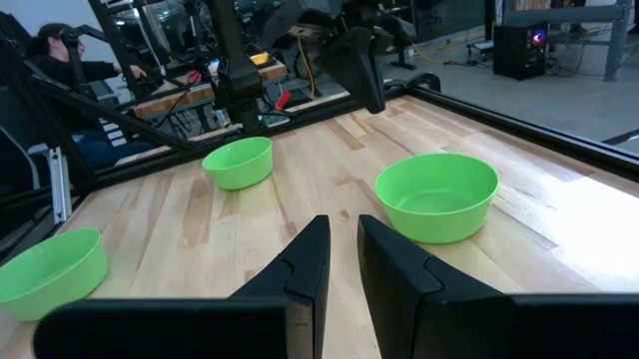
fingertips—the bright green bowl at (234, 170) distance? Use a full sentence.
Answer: From the end effector fingertips to the bright green bowl at (234, 170) it is 0.409 meters.
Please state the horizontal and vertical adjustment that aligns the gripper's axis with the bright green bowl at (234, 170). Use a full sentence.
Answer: The alignment correction needed for the bright green bowl at (234, 170) in the end effector's frame is 0.139 meters left and 0.108 meters down.
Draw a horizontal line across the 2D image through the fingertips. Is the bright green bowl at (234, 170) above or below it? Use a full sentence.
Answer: In the 2D image, the bright green bowl at (234, 170) is above the fingertips.
